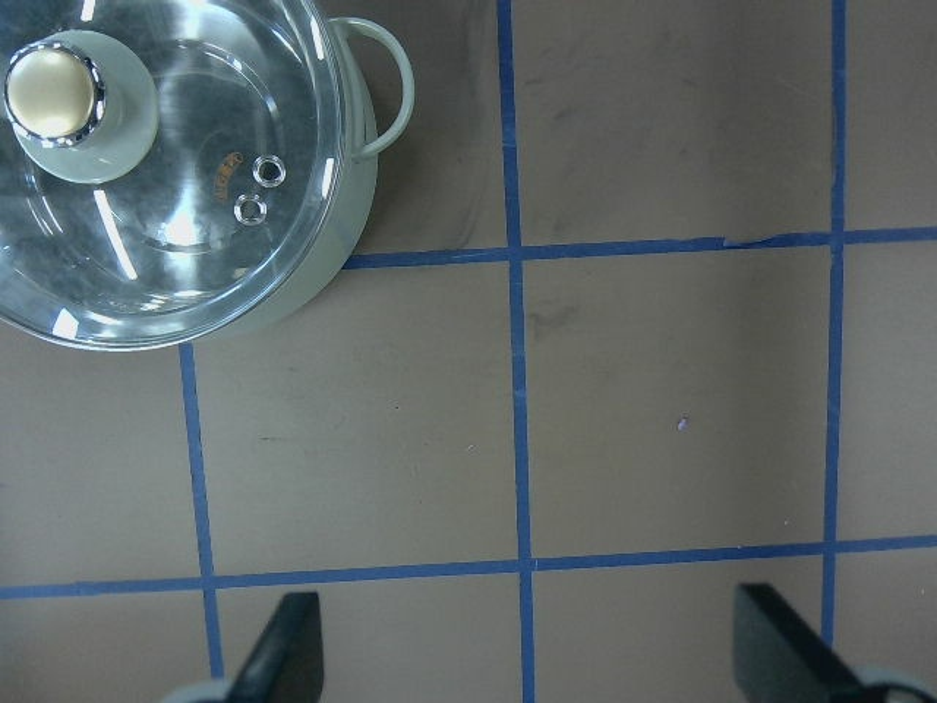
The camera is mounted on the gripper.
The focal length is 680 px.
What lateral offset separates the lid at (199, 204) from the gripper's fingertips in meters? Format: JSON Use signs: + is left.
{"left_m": 0.177}
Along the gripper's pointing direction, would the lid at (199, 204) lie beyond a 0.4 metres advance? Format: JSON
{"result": false}
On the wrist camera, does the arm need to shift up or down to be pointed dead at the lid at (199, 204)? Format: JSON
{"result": "up"}
